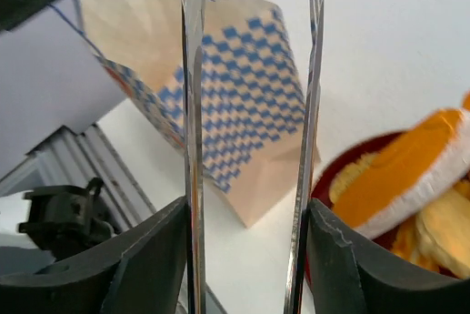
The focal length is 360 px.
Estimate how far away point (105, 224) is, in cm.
55.2
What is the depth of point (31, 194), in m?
0.460
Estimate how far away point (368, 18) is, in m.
0.662
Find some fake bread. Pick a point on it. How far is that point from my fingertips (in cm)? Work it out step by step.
Where the fingertips would meet: at (247, 207), depth ~ 14.9 cm
Fake bread: at (427, 159), depth ~ 35.3 cm
Ahead = object depth - fingertip depth = 35.3 - 14.9 = 20.4 cm
Right of the fingertips ~ 17.0 cm
Down from the fingertips ~ -2.4 cm
Straight-line distance = sqrt(ahead**2 + right**2 + down**2) = sqrt(20.4**2 + 17.0**2 + (-2.4)**2) = 26.7 cm
